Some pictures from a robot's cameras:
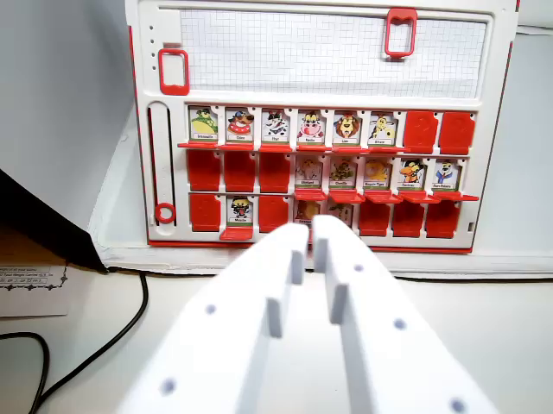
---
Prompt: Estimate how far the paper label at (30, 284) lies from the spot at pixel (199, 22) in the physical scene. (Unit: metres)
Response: That's roughly 0.284 meters.

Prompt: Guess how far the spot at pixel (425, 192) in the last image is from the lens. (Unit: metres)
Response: Approximately 0.283 meters.

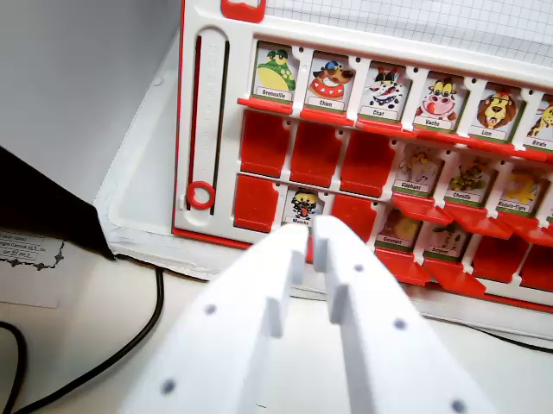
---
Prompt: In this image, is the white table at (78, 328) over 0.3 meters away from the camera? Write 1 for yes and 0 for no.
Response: 0

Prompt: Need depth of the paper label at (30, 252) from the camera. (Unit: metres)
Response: Its depth is about 0.217 meters.

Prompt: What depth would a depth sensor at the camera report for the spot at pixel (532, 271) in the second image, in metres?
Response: The spot at pixel (532, 271) in the second image sits about 0.194 meters away.

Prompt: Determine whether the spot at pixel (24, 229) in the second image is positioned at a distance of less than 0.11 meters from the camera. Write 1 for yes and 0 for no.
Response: 0

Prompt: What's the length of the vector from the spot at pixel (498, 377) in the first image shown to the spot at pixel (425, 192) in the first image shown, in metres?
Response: approx 0.166 meters

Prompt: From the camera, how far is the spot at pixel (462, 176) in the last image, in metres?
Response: The camera is 0.185 meters from the spot at pixel (462, 176) in the last image.

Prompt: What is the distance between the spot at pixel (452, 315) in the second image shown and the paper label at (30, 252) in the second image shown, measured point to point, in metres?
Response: Looks like 0.303 meters.

